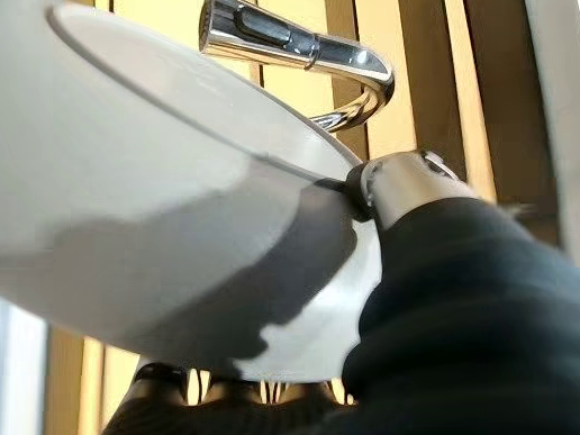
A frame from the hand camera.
(1) What is the direct line distance between the plate @ <111, 168> and pixel <317, 326>, in centimetres? Digits only.
Solution: 6.8
(2) What's the depth to pixel <263, 274>, in centimetres? Digits only.
Solution: 9.2
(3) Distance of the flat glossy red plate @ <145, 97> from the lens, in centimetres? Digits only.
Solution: Not found.
